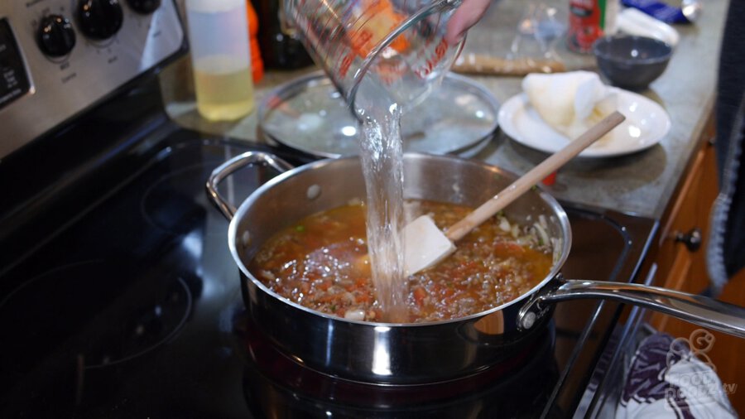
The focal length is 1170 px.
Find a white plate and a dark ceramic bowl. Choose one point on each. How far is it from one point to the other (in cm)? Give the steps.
White plate: pixel (617, 140), depth ~ 140.2 cm
Dark ceramic bowl: pixel (632, 60), depth ~ 154.1 cm
Offset across the image ~ 12.4 cm
Depth offset = 154.1 - 140.2 = 13.9 cm
Straight-line distance = sqrt(offset across the image**2 + depth offset**2) = sqrt(12.4**2 + 13.9**2) = 18.6 cm
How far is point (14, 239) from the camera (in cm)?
122.5
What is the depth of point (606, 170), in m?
1.362
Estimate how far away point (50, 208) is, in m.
1.268
